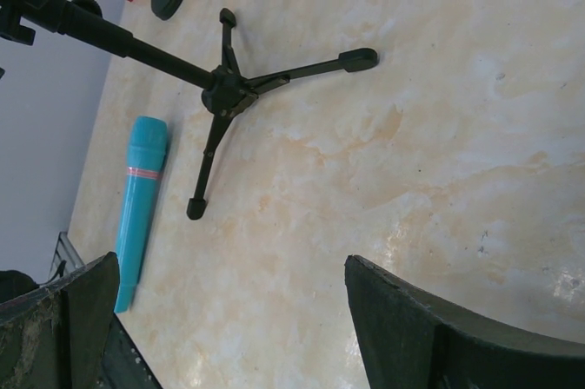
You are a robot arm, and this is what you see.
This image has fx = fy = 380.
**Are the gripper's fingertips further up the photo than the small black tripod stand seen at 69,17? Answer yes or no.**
no

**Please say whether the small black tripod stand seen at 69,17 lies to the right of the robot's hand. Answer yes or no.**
no

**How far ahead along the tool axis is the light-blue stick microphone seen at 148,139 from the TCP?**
26.1 centimeters

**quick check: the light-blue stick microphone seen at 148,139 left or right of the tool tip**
left

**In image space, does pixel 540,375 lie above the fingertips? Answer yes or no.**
no

